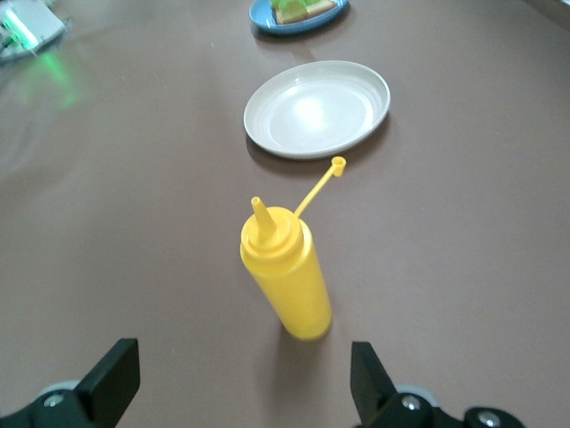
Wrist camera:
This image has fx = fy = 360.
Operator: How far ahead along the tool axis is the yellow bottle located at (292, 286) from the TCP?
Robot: Approx. 7.4 centimeters.
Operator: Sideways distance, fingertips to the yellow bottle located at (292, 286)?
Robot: Right by 2.5 centimeters.
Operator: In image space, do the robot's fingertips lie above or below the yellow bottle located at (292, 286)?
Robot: Below.
